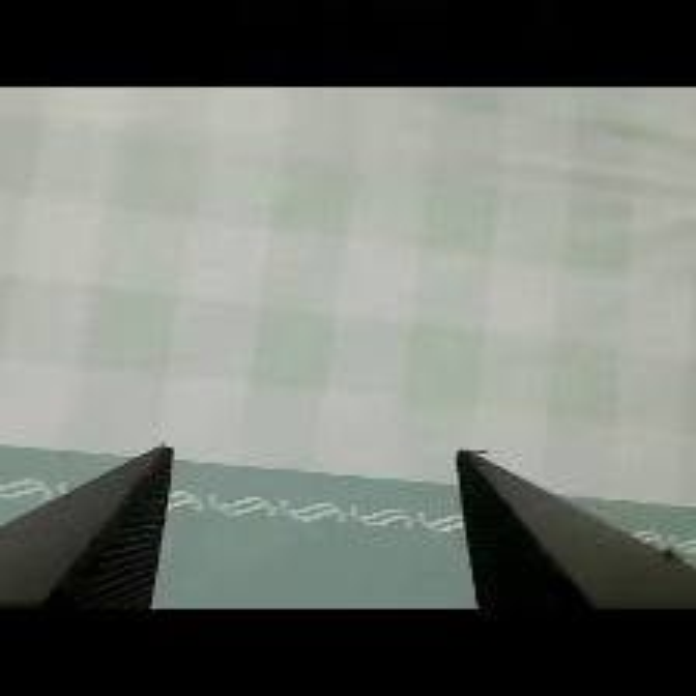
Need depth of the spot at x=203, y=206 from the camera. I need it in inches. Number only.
14.8
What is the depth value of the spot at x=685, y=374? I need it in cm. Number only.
40.5
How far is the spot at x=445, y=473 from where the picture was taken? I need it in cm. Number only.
37.9
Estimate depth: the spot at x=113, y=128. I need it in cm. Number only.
37.3
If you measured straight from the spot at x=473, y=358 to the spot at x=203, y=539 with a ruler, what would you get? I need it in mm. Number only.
163
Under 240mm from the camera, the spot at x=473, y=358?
No.
